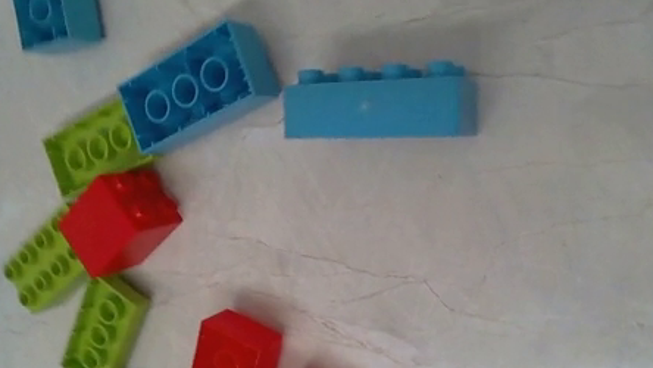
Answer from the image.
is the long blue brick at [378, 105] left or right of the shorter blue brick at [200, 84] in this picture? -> right
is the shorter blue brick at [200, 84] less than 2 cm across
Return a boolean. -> false
